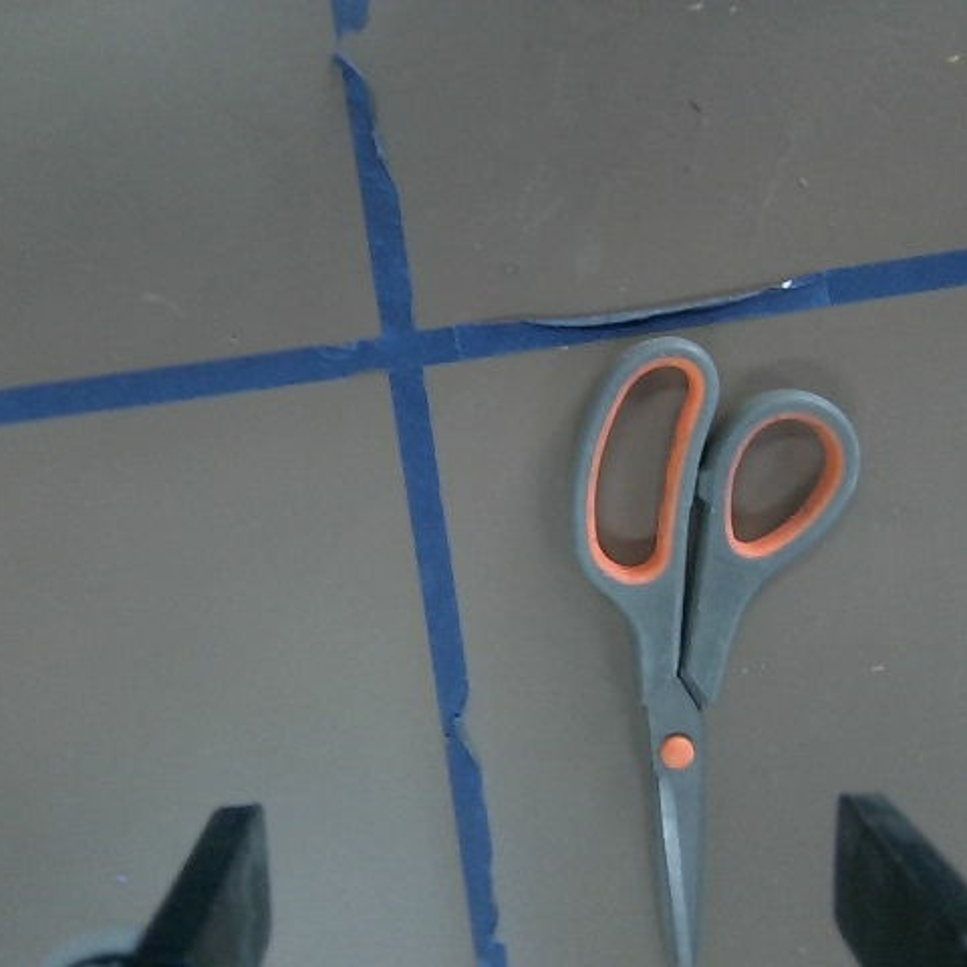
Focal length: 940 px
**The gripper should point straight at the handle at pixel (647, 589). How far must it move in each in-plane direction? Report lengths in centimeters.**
Right 3.7 cm; up 1.7 cm

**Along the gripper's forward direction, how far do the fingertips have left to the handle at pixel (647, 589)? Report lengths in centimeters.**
11.2 cm

